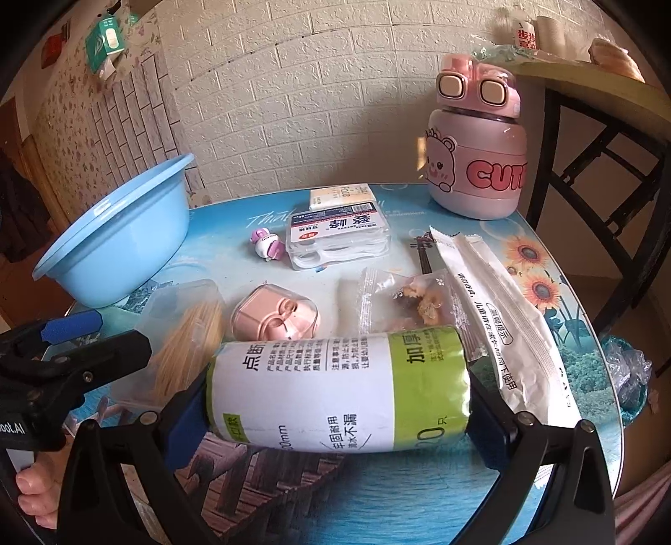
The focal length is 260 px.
Figure out whether the long white sachet or the small toy is nearer the camera.
(1) the long white sachet
(2) the small toy
(1) the long white sachet
Which one is less deep in the scene, the snack packet or the floss box?
(1) the snack packet
(2) the floss box
(1) the snack packet
the white pack or the pink earbud case nearer to camera
(1) the white pack
(2) the pink earbud case
(2) the pink earbud case
Please, the length of the floss box?
(1) 7.6 cm
(2) 5.1 cm
(1) 7.6 cm
For my lab report, what is the width of the small toy, in centimeters?
2.3 cm
Tell me the distance from the viewpoint to the pink bear bottle.
(1) 9.1 cm
(2) 16.9 cm
(2) 16.9 cm
